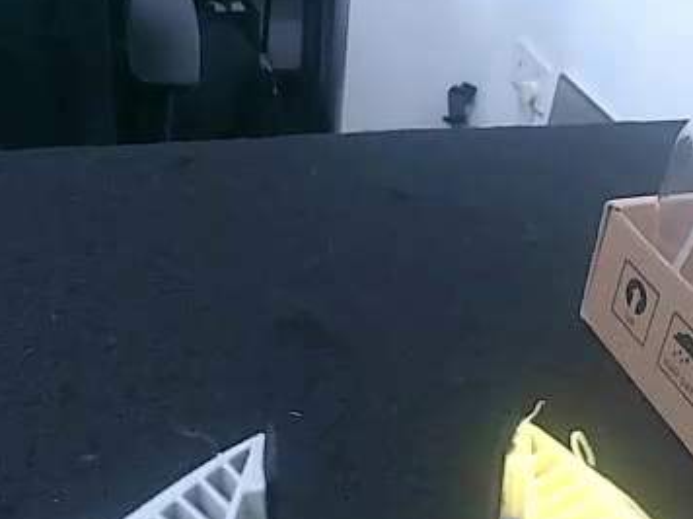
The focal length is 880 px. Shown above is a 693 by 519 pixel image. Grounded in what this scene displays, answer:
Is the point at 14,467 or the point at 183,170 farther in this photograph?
the point at 183,170

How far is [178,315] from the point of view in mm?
333

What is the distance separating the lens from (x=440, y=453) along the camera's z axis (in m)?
0.281

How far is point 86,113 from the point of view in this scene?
0.714m

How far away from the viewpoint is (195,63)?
31.92 inches

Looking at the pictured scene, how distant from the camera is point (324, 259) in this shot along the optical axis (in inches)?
14.58

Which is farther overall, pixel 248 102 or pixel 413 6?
pixel 413 6

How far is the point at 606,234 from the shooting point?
313 mm

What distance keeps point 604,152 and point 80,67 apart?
41.7 cm

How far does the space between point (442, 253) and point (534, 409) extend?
9.8 centimetres

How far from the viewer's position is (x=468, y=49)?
5.675 ft

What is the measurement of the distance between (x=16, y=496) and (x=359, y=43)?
152.3 centimetres

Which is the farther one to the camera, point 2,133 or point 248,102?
point 248,102

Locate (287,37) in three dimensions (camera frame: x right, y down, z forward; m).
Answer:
(-0.104, -0.389, 1.596)

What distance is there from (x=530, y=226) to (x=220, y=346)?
16.0 centimetres

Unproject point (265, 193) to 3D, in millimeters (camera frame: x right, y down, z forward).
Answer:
(-37, -30, 413)

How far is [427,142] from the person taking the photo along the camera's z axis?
467 millimetres

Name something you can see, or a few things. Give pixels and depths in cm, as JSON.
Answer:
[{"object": "wall", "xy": [631, 0], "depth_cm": 125.5}]
